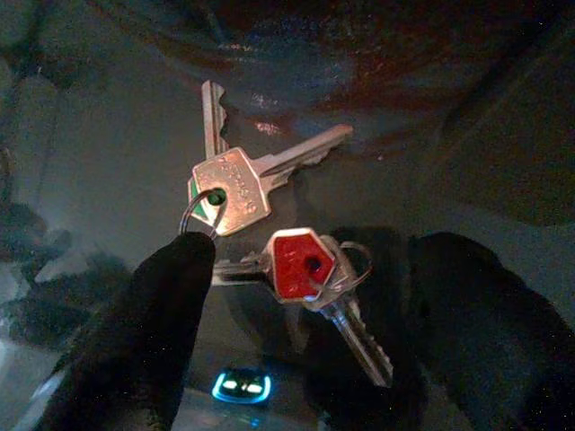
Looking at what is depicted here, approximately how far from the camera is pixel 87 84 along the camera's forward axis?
0.450 ft

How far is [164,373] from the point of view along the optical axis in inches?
2.67

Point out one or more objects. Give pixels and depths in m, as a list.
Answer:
- keys (293, 265): 0.104 m

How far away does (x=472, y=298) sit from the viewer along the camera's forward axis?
0.238 ft

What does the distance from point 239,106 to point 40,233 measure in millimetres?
88

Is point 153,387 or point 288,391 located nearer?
point 153,387

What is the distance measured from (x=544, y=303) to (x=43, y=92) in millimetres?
171

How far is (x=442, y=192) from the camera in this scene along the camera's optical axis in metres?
0.115

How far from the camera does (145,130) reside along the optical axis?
0.429 feet

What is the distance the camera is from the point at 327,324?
117 mm

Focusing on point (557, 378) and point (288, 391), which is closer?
point (557, 378)

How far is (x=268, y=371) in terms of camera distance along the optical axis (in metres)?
0.118

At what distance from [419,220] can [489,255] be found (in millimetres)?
33

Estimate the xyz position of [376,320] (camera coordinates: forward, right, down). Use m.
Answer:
(0.116, 0.028, 0.035)

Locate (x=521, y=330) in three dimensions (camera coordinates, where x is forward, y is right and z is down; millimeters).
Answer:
(62, 40, 21)

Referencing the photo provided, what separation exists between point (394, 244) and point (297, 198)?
0.116 feet

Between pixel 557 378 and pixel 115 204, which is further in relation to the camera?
pixel 115 204

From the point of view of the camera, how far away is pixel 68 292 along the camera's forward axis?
132mm
